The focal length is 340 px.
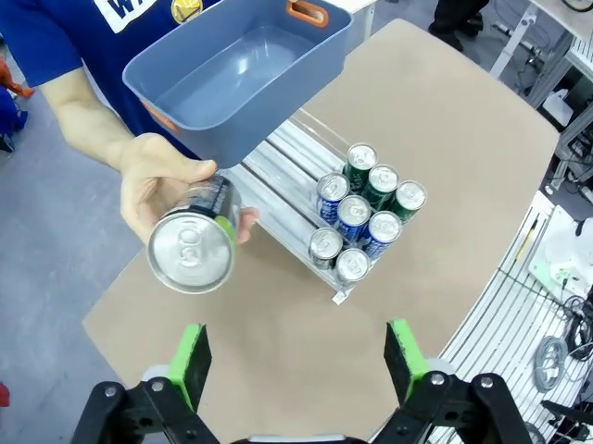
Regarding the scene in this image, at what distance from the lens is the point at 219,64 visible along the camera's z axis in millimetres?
466

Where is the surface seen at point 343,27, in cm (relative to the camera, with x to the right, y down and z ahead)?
(6.1, -26.8, 39.4)

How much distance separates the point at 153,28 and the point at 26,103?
2.611 metres

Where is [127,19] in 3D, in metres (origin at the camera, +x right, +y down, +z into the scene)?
(-0.266, -0.319, 0.400)

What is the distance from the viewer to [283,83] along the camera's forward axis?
35.3 centimetres

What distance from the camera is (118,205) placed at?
1.665 metres

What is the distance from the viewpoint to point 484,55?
189.0cm

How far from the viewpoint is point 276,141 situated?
71.3cm

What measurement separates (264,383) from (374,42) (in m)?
0.873

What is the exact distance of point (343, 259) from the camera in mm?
513

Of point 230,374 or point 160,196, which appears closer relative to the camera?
point 160,196

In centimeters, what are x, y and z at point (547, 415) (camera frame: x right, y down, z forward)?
(68.4, 52.5, 62.0)

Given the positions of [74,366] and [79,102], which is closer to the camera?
[79,102]

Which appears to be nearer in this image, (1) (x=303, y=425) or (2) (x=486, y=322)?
(1) (x=303, y=425)

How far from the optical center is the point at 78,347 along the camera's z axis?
4.700 feet

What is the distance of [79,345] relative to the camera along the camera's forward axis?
1.436 metres

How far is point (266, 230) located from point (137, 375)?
0.409m

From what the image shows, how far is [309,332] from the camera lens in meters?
0.604

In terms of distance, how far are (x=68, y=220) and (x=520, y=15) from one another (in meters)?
3.822

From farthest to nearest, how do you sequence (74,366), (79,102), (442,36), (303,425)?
(442,36)
(74,366)
(303,425)
(79,102)

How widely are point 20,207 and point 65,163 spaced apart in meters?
0.462

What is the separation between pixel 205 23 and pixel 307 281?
1.577 feet

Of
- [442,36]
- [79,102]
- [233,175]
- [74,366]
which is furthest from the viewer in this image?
[442,36]
